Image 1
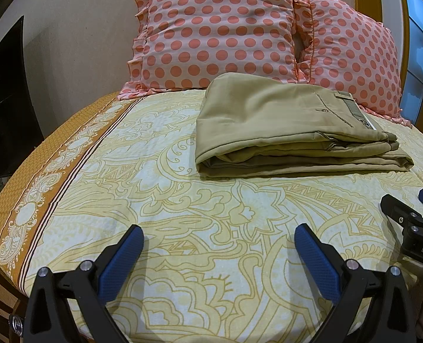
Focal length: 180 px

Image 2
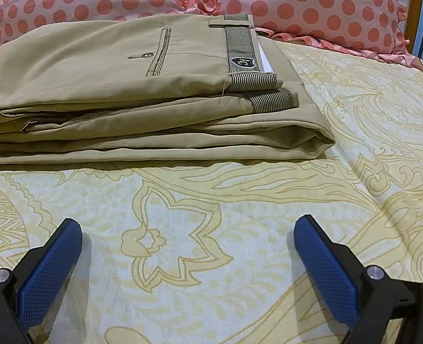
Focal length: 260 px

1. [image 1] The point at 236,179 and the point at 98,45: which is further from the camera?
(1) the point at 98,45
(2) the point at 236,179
1
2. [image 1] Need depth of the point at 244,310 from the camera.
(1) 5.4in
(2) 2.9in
2
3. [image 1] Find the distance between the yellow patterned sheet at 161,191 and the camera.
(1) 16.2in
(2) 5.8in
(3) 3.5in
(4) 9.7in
2
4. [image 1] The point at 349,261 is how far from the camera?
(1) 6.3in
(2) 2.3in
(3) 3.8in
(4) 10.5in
2
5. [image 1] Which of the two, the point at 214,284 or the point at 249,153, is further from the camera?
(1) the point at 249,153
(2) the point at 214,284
1
